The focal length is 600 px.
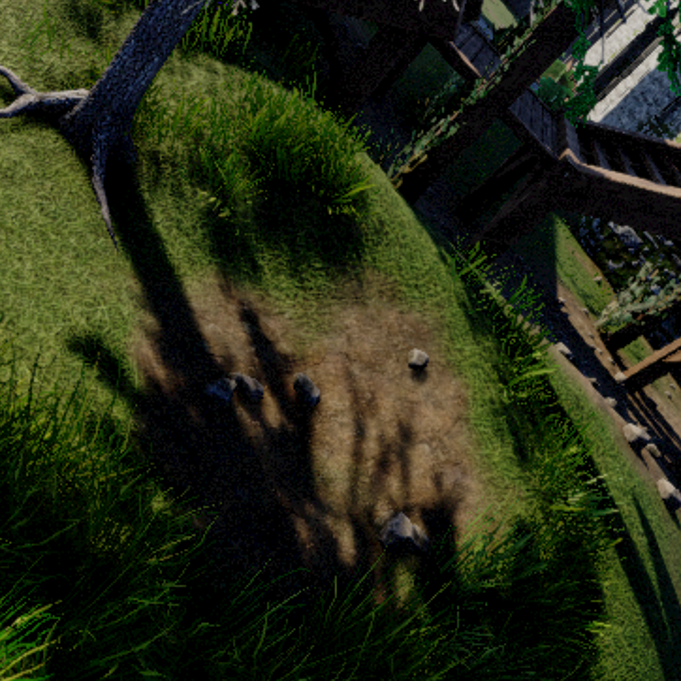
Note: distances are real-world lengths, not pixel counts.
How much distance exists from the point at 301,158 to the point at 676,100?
1916cm

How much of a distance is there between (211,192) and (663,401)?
41.2ft

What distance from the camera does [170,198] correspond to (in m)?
5.00

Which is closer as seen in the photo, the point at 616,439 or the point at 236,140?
the point at 236,140

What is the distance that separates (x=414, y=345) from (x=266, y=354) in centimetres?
148

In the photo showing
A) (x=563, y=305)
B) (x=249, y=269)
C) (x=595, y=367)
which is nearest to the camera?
(x=249, y=269)

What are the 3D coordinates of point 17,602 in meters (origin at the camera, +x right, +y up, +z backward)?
(-1.26, -1.03, -2.31)

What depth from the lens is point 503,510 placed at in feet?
16.0

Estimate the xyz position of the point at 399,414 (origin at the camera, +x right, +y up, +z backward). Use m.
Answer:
(0.51, -0.64, -5.06)

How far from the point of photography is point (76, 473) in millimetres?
2710

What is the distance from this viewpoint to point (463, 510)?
4700 millimetres

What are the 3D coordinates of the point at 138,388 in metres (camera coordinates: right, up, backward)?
(-1.26, -0.31, -3.77)

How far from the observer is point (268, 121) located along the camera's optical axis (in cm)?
548

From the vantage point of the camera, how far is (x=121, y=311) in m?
4.10

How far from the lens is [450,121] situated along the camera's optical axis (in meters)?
6.56

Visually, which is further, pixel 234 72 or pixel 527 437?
pixel 234 72

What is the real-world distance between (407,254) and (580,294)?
10.1 metres

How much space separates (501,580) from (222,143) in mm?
4272

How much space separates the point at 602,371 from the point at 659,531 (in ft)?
20.1

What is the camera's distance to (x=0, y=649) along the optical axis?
219cm

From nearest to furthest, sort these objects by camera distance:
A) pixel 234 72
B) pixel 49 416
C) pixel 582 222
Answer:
pixel 49 416, pixel 234 72, pixel 582 222

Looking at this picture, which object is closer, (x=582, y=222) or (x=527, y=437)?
(x=527, y=437)

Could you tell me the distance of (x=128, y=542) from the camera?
2762 mm
